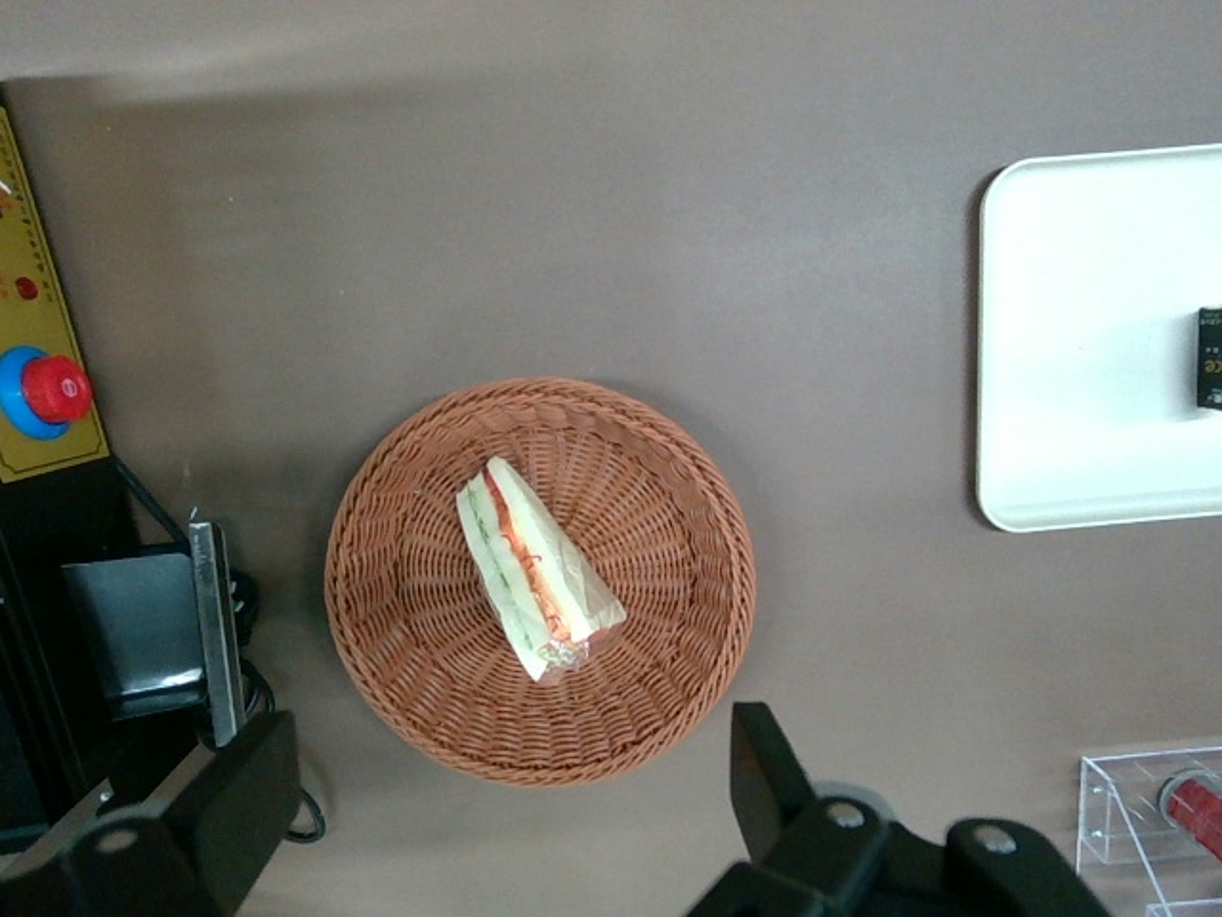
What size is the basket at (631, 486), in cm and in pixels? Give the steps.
Actual size ≈ 29.1 cm
Edges: (327, 581), (755, 581)
Apparent size = 755 - 327 = 428 px
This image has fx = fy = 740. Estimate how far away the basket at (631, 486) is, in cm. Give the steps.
Distance = focal length * actual size / apparent size = 740 * 29.1 / 428 = 50.3 cm
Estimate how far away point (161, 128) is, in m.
0.496
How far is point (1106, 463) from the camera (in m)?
0.553
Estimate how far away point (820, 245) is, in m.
0.519
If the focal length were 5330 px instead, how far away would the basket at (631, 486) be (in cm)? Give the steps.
Distance = focal length * actual size / apparent size = 5330 * 29.1 / 428 = 362.4 cm
